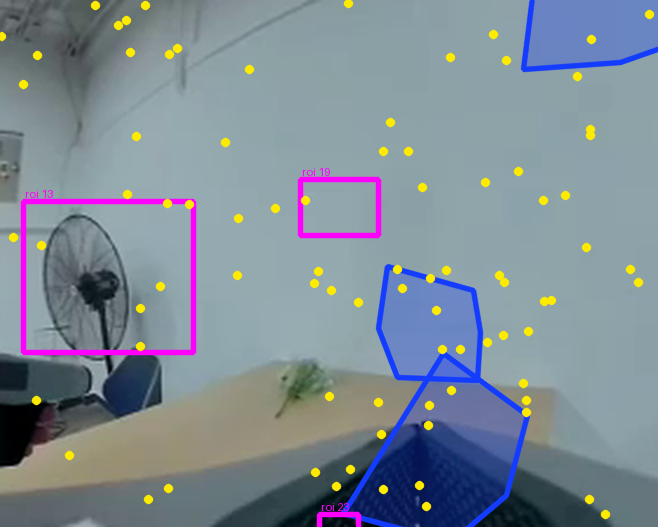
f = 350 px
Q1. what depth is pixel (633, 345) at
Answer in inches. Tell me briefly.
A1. About 22.3 inches.

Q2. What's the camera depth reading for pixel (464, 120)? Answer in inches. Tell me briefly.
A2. Roughly 29.3 inches.

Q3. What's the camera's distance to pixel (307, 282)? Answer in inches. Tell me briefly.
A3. About 41.2 inches from the camera.

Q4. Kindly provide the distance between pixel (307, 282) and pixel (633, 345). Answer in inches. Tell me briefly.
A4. I'd say 33.7 inches.

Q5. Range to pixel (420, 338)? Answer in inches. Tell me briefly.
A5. About 34.3 inches.

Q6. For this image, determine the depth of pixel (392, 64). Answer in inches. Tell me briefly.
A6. I'd estimate 33.0 inches.

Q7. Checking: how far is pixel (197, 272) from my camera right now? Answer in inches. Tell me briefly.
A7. The camera is 52.4 inches from pixel (197, 272).

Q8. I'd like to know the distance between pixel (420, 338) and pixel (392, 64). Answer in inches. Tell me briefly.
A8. Estimated: 28.2 inches.

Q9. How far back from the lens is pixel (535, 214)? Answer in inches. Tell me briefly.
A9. Approximately 26.6 inches.

